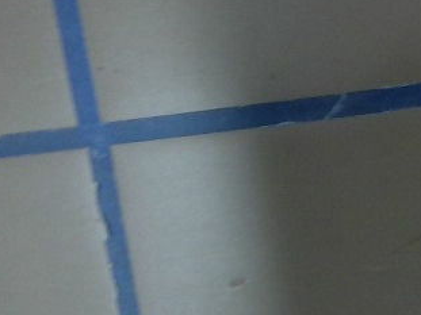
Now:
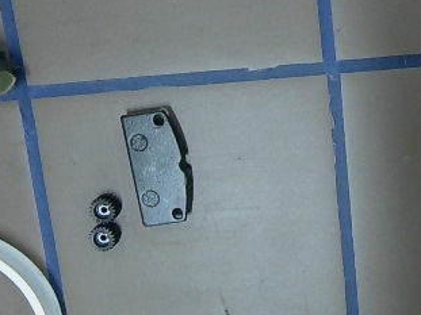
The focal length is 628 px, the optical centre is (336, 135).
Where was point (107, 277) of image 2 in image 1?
out of view
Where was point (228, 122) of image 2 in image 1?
out of view
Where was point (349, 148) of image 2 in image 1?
[144, 269]
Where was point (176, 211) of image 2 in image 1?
out of view
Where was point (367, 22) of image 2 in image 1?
[147, 53]
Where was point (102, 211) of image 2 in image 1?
out of view
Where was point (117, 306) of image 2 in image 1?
out of view
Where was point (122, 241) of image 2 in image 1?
out of view
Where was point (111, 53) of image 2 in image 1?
out of view
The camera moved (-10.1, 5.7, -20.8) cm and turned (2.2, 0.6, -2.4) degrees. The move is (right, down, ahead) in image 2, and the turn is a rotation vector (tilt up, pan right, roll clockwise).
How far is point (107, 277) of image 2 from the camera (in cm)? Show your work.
Match in image 1: out of view, so can't triangulate
Depth ~ 51.3 cm
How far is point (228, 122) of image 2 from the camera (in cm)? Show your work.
Match in image 1: out of view, so can't triangulate
Depth ~ 48.4 cm
